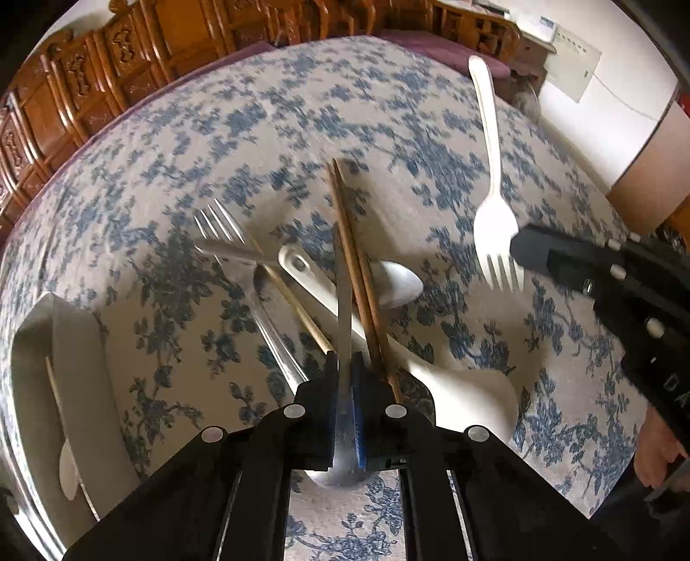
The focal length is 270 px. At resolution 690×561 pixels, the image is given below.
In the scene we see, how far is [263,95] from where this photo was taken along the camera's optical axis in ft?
0.839

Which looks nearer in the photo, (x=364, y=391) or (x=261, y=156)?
(x=364, y=391)

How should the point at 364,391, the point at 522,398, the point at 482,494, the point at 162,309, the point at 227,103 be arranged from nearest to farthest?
1. the point at 482,494
2. the point at 364,391
3. the point at 522,398
4. the point at 162,309
5. the point at 227,103

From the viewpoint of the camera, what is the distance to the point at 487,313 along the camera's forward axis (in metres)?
0.149

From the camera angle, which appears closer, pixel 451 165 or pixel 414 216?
pixel 414 216

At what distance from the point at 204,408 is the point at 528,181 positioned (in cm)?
32.1

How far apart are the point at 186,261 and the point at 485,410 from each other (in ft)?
0.682

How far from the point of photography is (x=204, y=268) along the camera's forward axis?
0.163 meters

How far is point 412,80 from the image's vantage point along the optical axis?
272 mm

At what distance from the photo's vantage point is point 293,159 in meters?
0.200

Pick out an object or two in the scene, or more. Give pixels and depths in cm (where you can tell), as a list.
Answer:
- metal fork (218, 226): 17.6 cm
- white organizer tray (73, 345)
- white spoon (69, 470)
- pale chopstick (297, 306): 15.2 cm
- metal spoon (343, 302): 14.4 cm
- white ladle (457, 388): 11.7 cm

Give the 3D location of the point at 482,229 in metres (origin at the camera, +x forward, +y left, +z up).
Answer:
(0.109, -0.064, 0.030)

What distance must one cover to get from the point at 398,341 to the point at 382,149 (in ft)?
0.530

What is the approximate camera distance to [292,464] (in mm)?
64

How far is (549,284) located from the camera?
155 millimetres

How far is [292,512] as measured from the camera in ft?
0.351

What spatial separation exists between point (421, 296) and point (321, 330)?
2.42 inches

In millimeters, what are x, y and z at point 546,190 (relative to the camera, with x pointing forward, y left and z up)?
(193, -201, 103)
